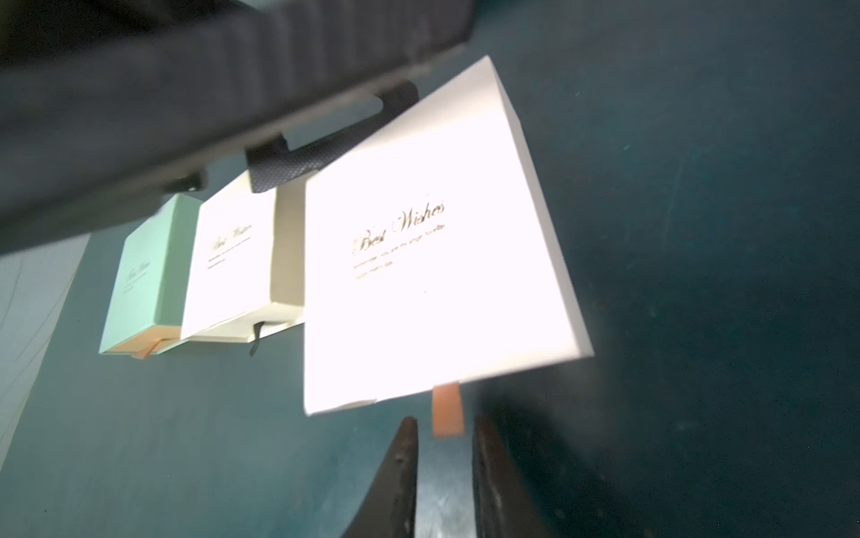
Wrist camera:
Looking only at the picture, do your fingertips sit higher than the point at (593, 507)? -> Yes.
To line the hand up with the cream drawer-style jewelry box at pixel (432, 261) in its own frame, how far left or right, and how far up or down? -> 0.5 cm to the left, then 4.7 cm up.
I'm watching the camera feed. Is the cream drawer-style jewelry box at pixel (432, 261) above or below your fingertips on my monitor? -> Above.
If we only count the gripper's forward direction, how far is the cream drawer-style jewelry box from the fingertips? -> 2.3 cm.
